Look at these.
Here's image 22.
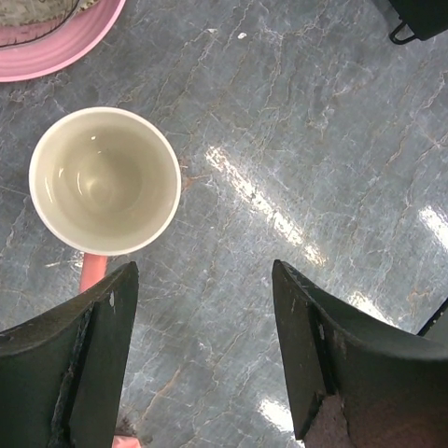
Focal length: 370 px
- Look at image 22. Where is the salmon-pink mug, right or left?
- left
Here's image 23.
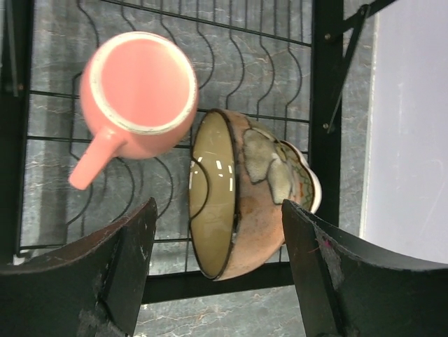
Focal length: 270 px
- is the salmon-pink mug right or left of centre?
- left
